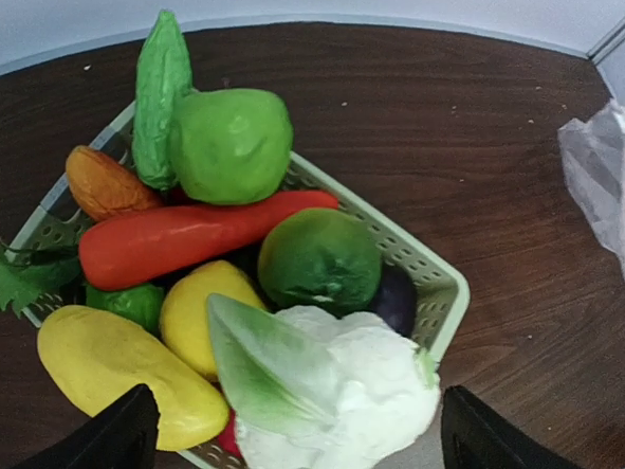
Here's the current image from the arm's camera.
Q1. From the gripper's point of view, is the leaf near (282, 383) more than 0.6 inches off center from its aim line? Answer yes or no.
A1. Yes.

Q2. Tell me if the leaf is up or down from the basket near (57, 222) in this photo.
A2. down

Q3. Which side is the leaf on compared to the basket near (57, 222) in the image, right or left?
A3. right

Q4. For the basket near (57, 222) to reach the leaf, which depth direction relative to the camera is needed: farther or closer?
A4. closer

